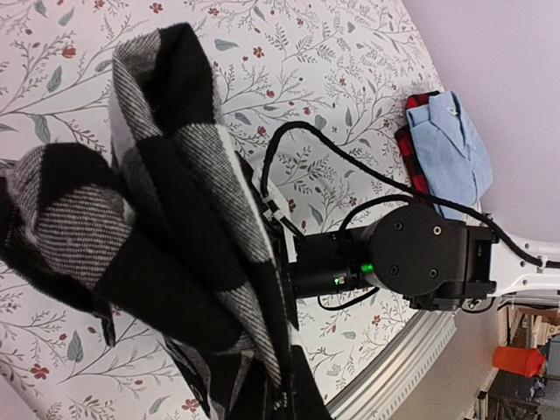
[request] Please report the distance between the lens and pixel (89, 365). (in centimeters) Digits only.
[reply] 22.0
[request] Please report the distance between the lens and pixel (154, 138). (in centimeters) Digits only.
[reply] 6.4
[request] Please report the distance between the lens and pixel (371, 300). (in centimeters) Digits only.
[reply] 40.8
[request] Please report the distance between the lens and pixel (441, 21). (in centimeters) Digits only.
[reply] 56.7
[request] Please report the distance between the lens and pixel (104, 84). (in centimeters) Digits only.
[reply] 25.2
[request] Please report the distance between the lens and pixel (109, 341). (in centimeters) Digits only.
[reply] 23.0
